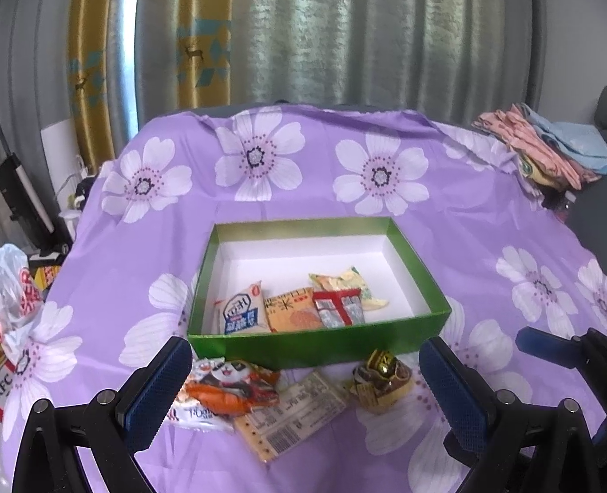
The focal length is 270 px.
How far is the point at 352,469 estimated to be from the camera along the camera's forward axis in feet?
0.591

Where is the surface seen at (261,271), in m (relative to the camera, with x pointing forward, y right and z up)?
(0.403, -0.063, -0.037)

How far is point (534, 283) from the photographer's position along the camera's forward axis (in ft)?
1.273

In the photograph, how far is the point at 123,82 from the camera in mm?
737

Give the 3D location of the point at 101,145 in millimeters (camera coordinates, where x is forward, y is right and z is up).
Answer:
(881, -868, 444)

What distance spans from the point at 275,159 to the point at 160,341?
0.463 metres

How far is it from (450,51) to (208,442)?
4.496 feet

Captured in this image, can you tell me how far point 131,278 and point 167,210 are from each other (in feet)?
0.679

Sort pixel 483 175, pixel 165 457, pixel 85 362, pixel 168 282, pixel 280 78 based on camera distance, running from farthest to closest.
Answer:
1. pixel 280 78
2. pixel 483 175
3. pixel 168 282
4. pixel 85 362
5. pixel 165 457

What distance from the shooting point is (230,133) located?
56.0 cm

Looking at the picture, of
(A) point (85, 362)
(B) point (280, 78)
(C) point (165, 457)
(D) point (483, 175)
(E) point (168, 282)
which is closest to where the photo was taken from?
(C) point (165, 457)

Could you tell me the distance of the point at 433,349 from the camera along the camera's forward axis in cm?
9.2

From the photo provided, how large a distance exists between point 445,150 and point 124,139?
111.9 cm

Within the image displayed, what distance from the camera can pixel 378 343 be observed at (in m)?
0.263

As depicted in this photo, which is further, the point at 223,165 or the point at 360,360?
the point at 223,165

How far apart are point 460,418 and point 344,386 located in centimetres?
20.5

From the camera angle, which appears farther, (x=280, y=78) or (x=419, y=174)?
(x=280, y=78)

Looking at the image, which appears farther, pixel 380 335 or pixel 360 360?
pixel 360 360

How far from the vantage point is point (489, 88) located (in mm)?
902

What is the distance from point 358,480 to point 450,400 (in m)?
0.180

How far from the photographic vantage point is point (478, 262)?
16.73 inches

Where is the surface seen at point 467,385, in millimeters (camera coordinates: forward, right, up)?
(67, 52, -43)

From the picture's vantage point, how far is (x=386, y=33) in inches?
31.22
